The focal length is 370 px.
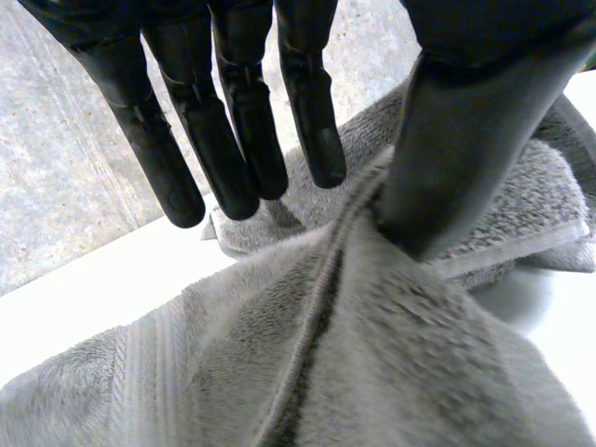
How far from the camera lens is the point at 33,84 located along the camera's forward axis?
1.771ft

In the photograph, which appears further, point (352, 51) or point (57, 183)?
point (352, 51)

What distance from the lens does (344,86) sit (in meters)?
0.919

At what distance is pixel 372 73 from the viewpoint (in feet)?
3.197

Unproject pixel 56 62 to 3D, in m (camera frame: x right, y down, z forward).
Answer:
(-0.371, -0.251, 0.554)

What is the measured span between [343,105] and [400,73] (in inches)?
9.98

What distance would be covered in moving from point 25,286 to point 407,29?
1.094 m

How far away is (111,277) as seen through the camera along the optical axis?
463mm

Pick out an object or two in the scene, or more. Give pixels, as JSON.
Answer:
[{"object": "towel", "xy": [372, 354]}]

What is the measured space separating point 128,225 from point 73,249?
0.093 meters

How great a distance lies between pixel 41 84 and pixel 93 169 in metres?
0.141

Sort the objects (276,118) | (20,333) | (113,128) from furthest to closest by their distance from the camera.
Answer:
1. (276,118)
2. (113,128)
3. (20,333)

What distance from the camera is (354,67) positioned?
933 millimetres

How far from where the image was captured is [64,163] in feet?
1.875

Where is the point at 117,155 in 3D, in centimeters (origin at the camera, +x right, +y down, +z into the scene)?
(-30.7, -12.0, 61.7)

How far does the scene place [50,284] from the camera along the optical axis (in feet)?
1.695

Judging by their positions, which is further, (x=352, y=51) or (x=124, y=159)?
(x=352, y=51)

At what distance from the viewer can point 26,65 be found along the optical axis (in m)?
0.533
